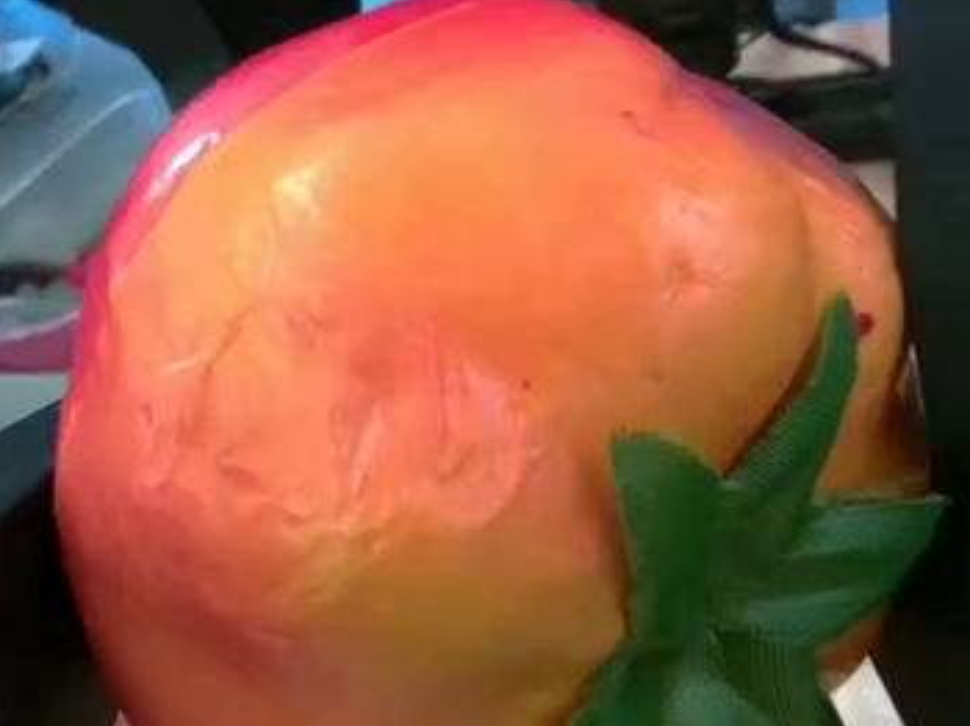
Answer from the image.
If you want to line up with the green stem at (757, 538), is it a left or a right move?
The green stem at (757, 538)? right.
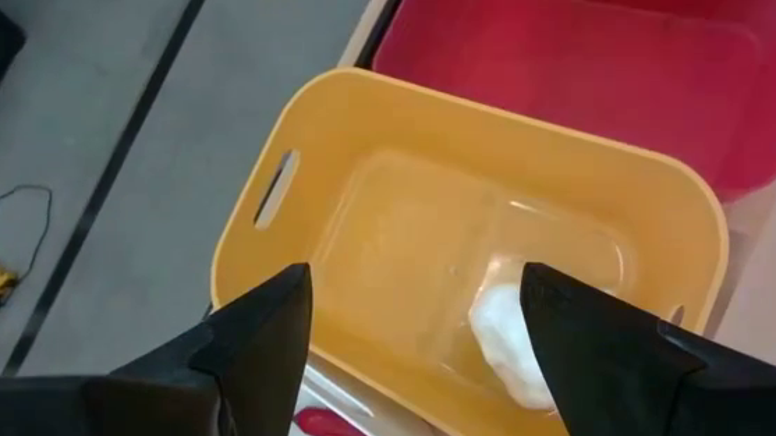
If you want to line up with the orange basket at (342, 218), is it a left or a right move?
The orange basket at (342, 218)? left.
